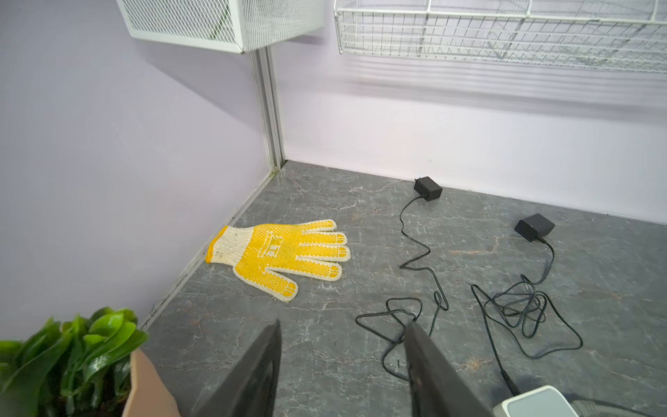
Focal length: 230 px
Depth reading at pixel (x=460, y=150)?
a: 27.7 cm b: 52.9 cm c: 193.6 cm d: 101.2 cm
b
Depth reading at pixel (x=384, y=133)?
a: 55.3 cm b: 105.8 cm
a
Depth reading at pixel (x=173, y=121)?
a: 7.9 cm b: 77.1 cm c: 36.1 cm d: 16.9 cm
c
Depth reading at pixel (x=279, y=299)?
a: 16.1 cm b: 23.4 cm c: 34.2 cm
c
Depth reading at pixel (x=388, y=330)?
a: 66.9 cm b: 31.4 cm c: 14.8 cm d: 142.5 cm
b
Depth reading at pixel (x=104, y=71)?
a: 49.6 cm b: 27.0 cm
b
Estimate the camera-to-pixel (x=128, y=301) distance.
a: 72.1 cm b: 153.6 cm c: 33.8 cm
c
